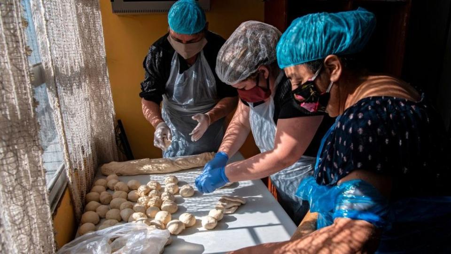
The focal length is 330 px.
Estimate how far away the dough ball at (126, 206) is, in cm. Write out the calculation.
Endpoints: (119, 206), (133, 204)
Physical span ≈ 6.8 cm
Apparent span = sqrt((133 - 119)^2 + (206 - 204)^2) = 14 px
Depth = focal length * physical span / apparent span = 330 * 6.8 / 14 = 160.3 cm
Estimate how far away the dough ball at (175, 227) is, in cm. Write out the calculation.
Endpoints: (166, 227), (185, 227)
Physical span ≈ 8.2 cm
Apparent span = 185 - 166 = 19 px
Depth = focal length * physical span / apparent span = 330 * 8.2 / 19 = 142.4 cm
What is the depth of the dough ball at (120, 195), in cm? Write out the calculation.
Endpoints: (112, 194), (127, 195)
Physical span ≈ 7.8 cm
Apparent span = sqrt((127 - 112)^2 + (195 - 194)^2) = 15 px
Depth = focal length * physical span / apparent span = 330 * 7.8 / 15 = 171.6 cm
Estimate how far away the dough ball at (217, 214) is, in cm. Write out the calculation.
Endpoints: (210, 210), (223, 217)
Physical span ≈ 6.7 cm
Apparent span = sqrt((223 - 210)^2 + (217 - 210)^2) = 15 px
Depth = focal length * physical span / apparent span = 330 * 6.7 / 15 = 147.4 cm
